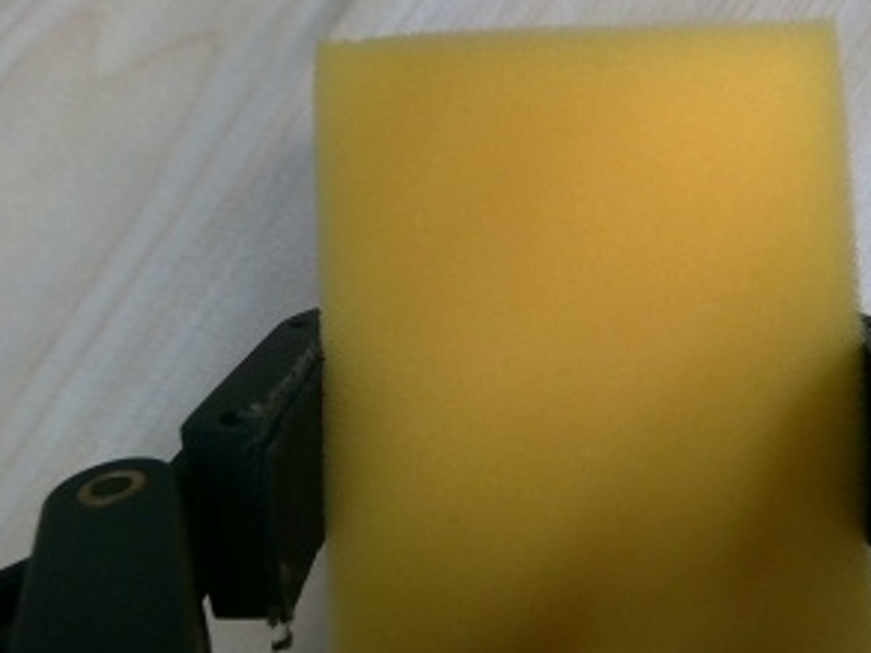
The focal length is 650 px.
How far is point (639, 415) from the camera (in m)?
0.077
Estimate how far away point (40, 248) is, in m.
0.117
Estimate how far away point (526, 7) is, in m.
0.123
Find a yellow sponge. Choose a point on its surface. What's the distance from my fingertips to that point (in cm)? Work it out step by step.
Where the fingertips would meet: at (577, 344), depth ≈ 11.4 cm
Yellow sponge: at (589, 284), depth ≈ 7.7 cm
Ahead = object depth - fingertip depth = 7.7 - 11.4 = -3.7 cm
Right of the fingertips ≈ -0.2 cm
Down from the fingertips ≈ -0.9 cm
Distance = sqrt(ahead^2 + right^2 + down^2) = sqrt((-3.7)^2 + (-0.2)^2 + (-0.9)^2) = 3.8 cm
